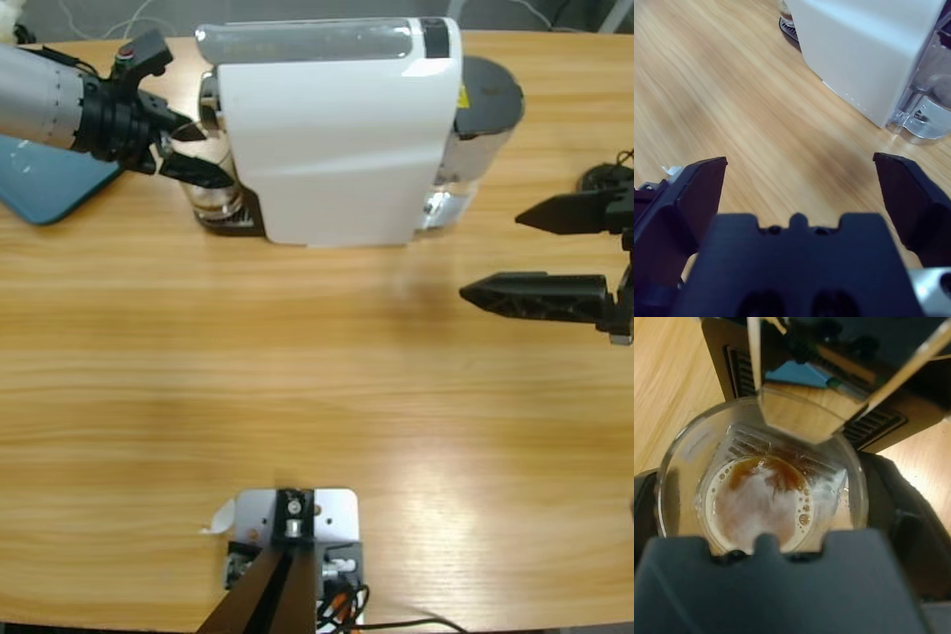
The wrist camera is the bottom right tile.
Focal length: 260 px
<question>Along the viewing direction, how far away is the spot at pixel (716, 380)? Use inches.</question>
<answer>~8.0 inches.</answer>
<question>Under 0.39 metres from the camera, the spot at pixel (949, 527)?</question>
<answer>Yep.</answer>
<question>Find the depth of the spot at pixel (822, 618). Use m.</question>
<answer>~0.044 metres.</answer>
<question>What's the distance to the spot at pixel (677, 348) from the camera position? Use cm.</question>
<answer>~20.3 centimetres.</answer>
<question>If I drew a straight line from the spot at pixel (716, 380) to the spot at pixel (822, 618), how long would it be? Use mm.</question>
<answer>~199 millimetres.</answer>
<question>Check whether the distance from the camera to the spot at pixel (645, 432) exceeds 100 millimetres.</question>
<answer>Yep.</answer>
